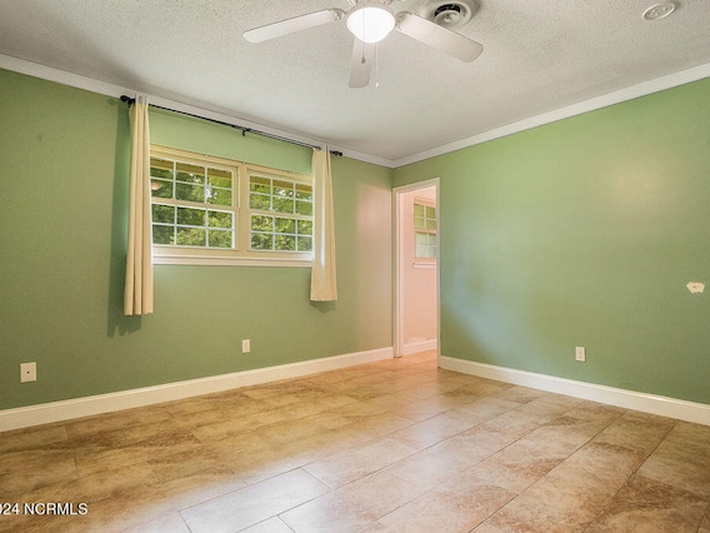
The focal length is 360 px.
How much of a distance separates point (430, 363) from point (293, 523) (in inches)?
125

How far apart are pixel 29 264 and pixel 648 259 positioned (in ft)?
15.2

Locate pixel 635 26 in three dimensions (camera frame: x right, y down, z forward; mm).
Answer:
(1732, -1477, 2179)

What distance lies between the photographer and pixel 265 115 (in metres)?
3.60

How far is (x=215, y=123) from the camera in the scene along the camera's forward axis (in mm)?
3536

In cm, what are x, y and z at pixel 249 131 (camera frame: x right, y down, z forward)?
(-106, -136, 374)

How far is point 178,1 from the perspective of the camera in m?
2.09

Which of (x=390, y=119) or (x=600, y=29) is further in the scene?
(x=390, y=119)

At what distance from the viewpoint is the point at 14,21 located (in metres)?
2.31

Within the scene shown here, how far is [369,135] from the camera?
4.06 metres

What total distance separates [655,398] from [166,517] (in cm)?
333

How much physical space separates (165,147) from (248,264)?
4.17 feet

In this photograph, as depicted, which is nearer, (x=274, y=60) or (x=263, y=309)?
(x=274, y=60)

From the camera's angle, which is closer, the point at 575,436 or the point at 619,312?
the point at 575,436

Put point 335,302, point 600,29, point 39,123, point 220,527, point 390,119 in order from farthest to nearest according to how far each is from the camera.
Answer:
point 335,302, point 390,119, point 39,123, point 600,29, point 220,527

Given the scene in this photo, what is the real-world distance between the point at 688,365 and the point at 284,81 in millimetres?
3746

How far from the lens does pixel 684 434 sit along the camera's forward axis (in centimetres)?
234

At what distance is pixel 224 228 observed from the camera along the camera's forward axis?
3.62 m

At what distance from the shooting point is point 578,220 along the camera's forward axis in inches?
126

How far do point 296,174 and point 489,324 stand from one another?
2670 mm

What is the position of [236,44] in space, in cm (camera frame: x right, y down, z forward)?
(-78, -148, 247)

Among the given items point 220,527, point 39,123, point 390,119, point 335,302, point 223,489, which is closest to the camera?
point 220,527

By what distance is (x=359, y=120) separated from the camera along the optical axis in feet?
12.0
